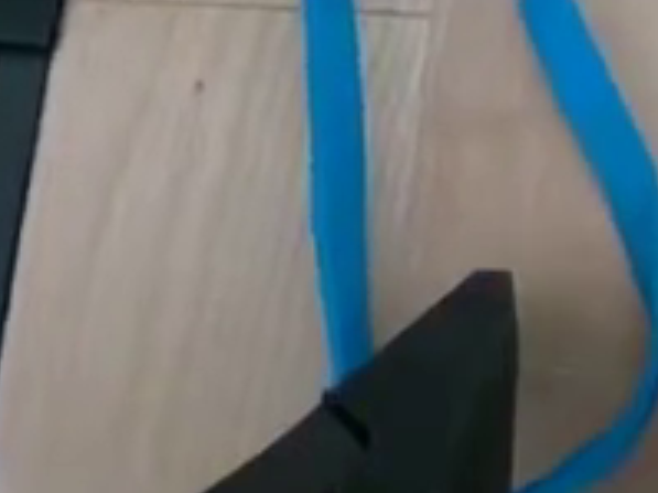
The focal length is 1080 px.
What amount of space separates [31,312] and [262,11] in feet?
0.13

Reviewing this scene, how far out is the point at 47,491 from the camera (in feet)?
0.37

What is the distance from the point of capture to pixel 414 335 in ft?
0.29

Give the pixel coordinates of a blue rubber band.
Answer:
(474, 157)

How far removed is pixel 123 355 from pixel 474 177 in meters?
0.04

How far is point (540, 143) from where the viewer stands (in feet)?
0.34

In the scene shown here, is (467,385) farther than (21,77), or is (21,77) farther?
(21,77)

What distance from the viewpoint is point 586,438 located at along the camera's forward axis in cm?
9.9

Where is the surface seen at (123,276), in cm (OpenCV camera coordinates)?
(-2.0, 0.3, 11.3)

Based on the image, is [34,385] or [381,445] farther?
[34,385]

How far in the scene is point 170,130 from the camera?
11.3 centimetres

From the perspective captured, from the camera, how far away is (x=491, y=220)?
103 mm

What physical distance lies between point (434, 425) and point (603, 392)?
1.26 inches

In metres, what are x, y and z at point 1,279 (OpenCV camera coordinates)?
(-0.033, 0.003, 0.117)

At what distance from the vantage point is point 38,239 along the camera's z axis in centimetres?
11.6

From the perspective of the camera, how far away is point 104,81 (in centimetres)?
11.6
